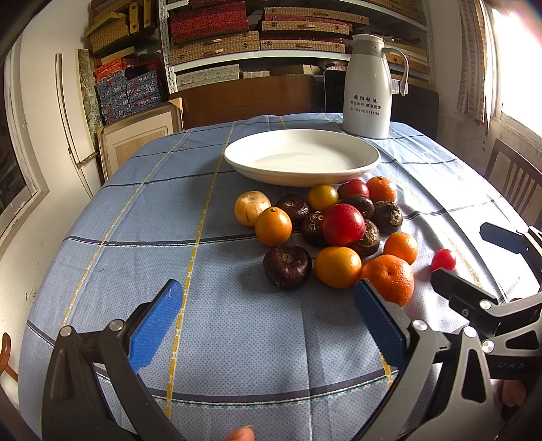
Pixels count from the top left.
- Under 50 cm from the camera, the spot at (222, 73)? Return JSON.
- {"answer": false}
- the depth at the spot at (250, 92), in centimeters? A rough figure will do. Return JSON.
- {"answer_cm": 106}
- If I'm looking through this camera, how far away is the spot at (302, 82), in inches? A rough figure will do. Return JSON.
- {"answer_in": 41}
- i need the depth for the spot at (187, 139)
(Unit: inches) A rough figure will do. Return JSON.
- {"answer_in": 22}
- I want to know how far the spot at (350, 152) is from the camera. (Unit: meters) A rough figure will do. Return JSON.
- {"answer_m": 0.36}
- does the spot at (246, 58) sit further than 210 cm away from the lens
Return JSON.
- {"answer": false}
